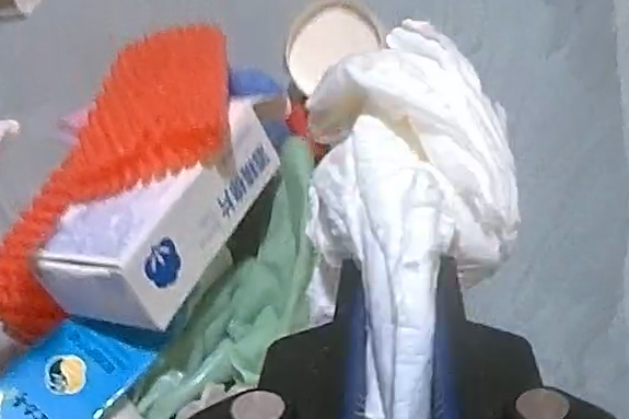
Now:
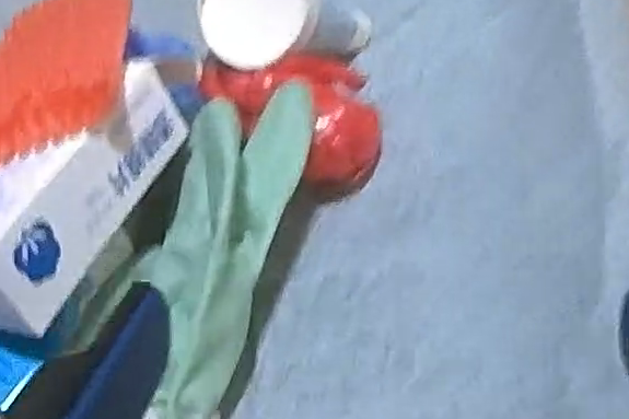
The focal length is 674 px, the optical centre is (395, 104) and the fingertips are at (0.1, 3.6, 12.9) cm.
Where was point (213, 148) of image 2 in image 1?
[299, 174]
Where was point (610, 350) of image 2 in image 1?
[624, 353]
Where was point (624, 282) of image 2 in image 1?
out of view
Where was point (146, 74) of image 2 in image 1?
[245, 113]
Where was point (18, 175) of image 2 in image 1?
[143, 200]
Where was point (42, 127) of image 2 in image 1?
[162, 159]
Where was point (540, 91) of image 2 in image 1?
[582, 127]
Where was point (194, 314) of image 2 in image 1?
[282, 315]
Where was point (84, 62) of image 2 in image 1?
[196, 104]
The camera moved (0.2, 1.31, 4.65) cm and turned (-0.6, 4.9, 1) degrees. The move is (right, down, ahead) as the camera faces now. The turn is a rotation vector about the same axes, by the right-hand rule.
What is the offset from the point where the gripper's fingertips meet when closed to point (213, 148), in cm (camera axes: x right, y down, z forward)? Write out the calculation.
In image 1: (299, 174)
Lens distortion: too large to triangulate
Estimated depth: about 21.2 cm
Right of the camera: about -5.9 cm
Down from the camera: about 1.4 cm
From the fingertips = (right, down, depth) - fingertips = (-5.9, 1.4, 21.2) - (0.1, 3.6, 12.9) = (-6.0, -2.2, 8.3) cm
Between the fingers? no
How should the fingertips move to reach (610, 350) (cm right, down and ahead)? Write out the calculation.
In image 1: (624, 353)
Lens distortion: too large to triangulate
Estimated depth: about 17.4 cm
Right of the camera: about 6.1 cm
Down from the camera: about 6.9 cm
From the fingertips = (right, down, depth) - fingertips = (6.1, 6.9, 17.4) - (0.1, 3.6, 12.9) = (6.0, 3.3, 4.5) cm
Between the fingers? no
